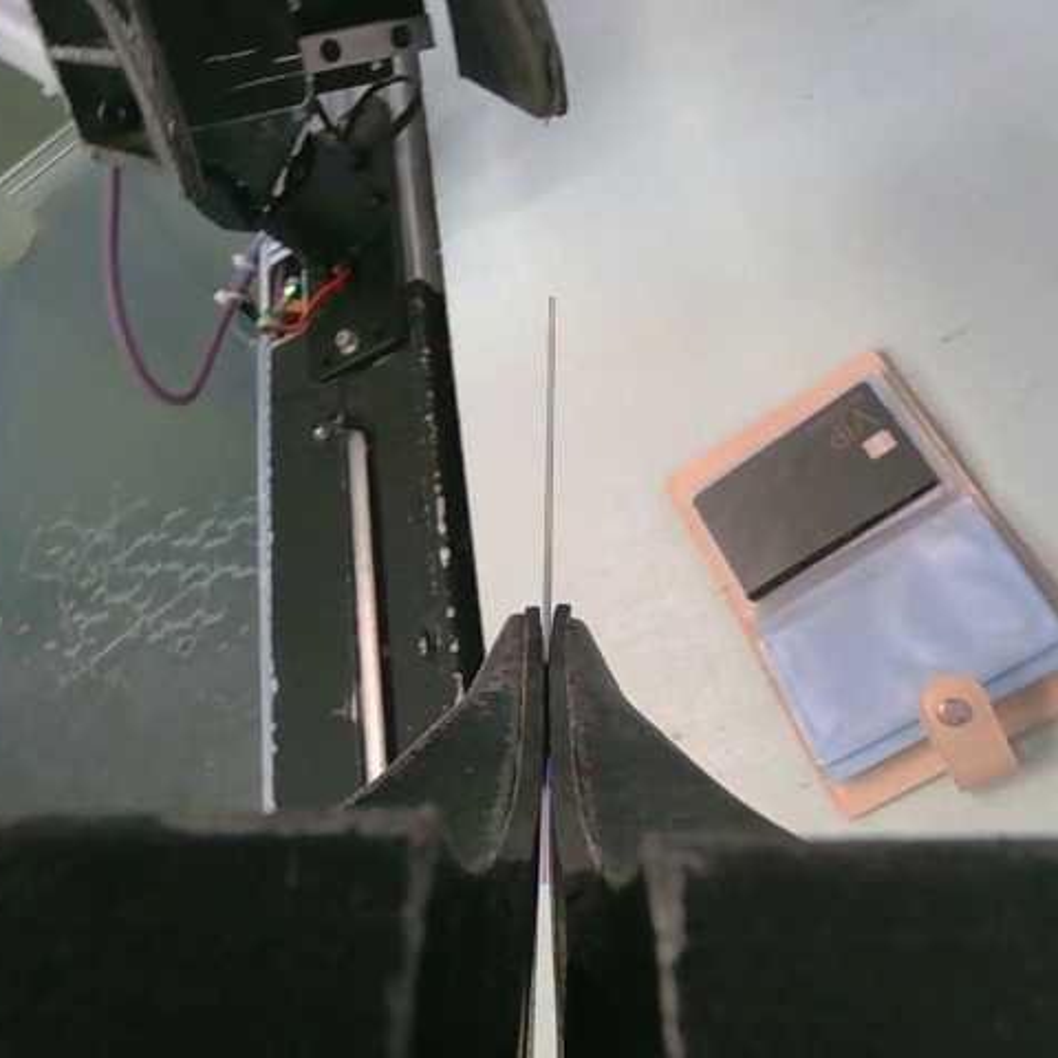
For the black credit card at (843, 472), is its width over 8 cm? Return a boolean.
False

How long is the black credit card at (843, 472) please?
8.5 cm.

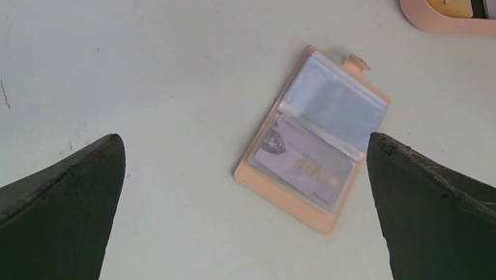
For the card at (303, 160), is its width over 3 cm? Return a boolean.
True

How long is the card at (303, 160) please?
8.9 cm.

